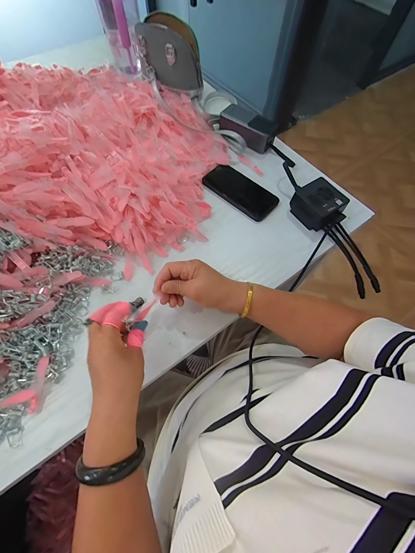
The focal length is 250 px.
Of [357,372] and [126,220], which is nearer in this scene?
[357,372]

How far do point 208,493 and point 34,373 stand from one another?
289 mm

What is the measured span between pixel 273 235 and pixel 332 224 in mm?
119

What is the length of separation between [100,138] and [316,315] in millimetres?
556

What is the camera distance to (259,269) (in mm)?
457

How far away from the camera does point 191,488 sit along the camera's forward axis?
0.797 ft

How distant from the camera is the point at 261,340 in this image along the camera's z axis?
51.0 centimetres

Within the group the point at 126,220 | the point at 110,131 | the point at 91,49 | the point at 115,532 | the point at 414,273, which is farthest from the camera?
the point at 414,273

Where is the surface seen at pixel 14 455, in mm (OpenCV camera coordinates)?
(-249, 231, 321)

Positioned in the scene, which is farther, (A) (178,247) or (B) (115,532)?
(A) (178,247)

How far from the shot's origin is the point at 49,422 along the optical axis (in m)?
0.343

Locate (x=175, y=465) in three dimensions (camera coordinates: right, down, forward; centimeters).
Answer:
(-4.4, 25.4, 33.4)

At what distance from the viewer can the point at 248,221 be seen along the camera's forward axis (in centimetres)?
50.0

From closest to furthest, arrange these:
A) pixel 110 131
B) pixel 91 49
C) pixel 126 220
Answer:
pixel 126 220 → pixel 110 131 → pixel 91 49

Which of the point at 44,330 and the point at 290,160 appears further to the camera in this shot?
the point at 290,160

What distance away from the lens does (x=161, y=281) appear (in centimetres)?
35.9

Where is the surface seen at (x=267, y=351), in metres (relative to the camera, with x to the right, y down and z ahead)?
(0.117, 0.146, 0.482)

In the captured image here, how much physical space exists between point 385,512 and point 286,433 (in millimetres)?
94

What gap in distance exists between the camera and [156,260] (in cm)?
45.5

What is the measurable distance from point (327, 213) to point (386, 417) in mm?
344

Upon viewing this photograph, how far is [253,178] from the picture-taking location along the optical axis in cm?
54.0

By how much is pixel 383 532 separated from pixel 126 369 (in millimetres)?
252

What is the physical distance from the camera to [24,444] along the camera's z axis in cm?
32.8
